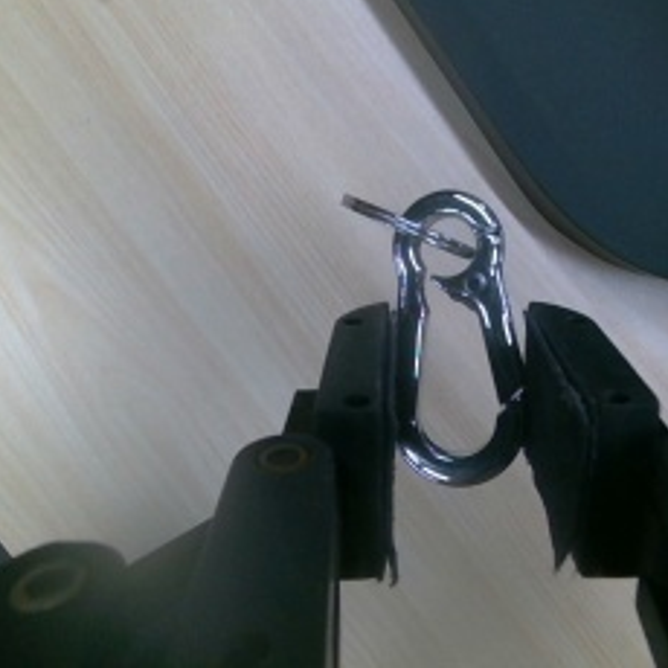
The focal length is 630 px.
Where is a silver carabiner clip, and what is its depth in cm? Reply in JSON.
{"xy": [474, 286], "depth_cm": 12.1}
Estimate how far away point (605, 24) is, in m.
0.201
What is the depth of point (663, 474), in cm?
7.0
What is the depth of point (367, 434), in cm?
7.8
